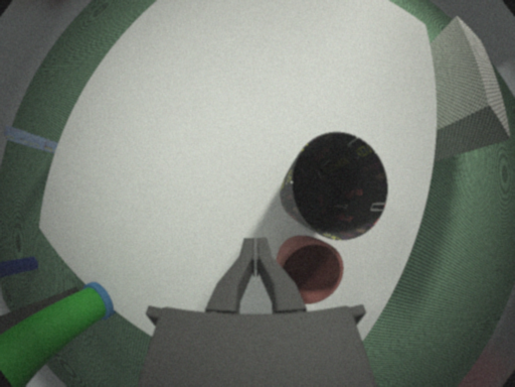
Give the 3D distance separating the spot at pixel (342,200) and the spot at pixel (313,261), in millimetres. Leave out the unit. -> 106
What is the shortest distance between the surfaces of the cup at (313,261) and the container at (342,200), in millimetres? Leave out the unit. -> 10
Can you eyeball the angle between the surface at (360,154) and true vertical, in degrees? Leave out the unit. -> 1
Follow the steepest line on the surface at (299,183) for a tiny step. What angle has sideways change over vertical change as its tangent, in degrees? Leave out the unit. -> 90
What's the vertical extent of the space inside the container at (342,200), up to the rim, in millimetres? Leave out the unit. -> 140
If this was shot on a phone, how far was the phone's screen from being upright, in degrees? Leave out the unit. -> 86
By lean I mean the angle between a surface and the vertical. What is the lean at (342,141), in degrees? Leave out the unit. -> 0
